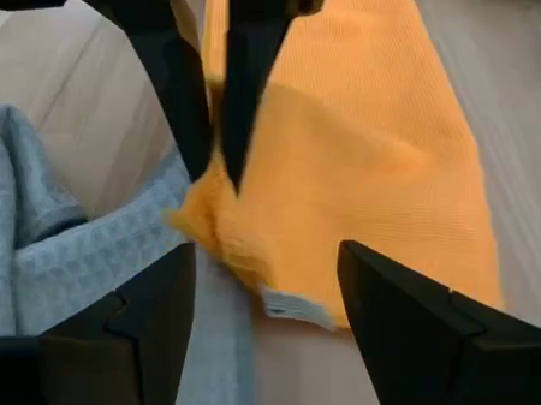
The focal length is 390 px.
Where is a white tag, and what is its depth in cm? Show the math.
Position in the image: (287, 304)
Endpoints: (263, 300), (333, 319)
Apparent size = √((333 − 263)² + (319 − 300)²) = 73 px
Actual size ≈ 2.9 cm
Distance = focal length × actual size ÷ apparent size = 390 × 2.9 ÷ 73 = 15.5 cm
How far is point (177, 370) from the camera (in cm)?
8.4
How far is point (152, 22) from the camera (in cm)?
12.3
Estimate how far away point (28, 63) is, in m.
0.253
